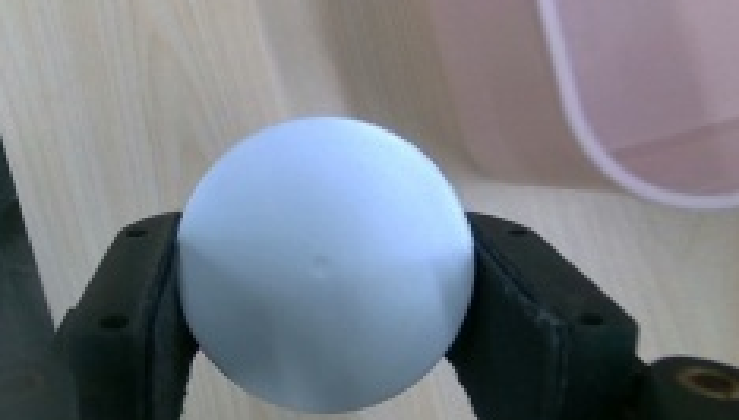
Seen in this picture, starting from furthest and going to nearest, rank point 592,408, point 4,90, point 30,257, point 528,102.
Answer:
point 30,257
point 4,90
point 528,102
point 592,408

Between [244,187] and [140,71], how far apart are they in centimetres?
19.0

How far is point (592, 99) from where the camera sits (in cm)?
26.3

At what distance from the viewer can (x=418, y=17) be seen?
0.847 ft

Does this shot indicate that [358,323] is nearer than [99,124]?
Yes

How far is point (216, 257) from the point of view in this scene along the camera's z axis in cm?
8.4

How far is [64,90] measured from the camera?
0.828ft

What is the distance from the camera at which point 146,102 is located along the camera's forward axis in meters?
0.255

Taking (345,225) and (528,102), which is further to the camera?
(528,102)

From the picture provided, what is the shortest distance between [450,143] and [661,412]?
19.8cm

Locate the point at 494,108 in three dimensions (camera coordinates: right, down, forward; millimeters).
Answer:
(34, -29, 205)

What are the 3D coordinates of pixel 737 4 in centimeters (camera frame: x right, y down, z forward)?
(12.6, -7.2, 26.5)

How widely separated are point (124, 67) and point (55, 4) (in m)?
0.037

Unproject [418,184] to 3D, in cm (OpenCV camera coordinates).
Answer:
(0.6, -0.3, 8.9)

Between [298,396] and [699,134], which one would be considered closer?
[298,396]

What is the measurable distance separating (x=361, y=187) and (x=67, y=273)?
0.207 m

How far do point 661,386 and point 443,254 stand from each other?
0.028 m

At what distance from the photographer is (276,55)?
256mm

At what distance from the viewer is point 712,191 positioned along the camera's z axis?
5.50 inches

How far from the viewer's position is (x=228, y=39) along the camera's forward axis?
25.5 centimetres

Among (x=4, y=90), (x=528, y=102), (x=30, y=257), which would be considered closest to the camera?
(x=528, y=102)

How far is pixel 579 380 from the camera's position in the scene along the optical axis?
7.4 centimetres
